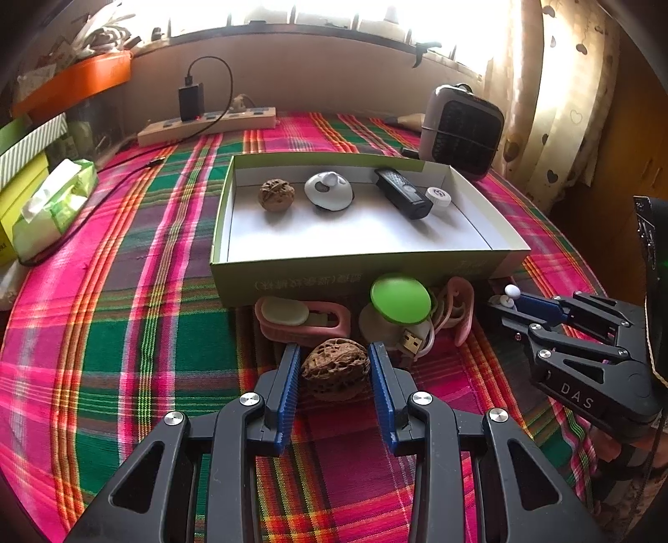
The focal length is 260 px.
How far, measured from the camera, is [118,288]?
0.449 ft

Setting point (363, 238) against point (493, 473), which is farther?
point (363, 238)

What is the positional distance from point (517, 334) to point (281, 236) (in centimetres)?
17.6

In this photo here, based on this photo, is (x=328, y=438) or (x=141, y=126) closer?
(x=328, y=438)

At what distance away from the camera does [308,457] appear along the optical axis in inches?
3.86

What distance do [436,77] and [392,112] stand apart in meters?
0.168

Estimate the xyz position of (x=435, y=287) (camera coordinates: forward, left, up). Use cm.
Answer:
(16.9, -7.1, -0.3)

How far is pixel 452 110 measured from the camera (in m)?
0.255

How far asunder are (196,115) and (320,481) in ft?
1.644

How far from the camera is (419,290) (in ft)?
0.436

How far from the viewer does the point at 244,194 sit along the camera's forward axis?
0.217m

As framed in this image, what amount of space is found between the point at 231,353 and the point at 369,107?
610mm

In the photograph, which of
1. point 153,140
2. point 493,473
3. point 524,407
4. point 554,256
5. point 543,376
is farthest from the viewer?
point 153,140

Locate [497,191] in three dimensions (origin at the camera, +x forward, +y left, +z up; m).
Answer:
(0.343, -0.271, 0.153)

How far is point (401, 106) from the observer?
1.687ft

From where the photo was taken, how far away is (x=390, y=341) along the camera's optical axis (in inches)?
5.07

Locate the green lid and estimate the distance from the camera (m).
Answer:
[400, 299], 0.127 m

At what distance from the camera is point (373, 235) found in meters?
0.202
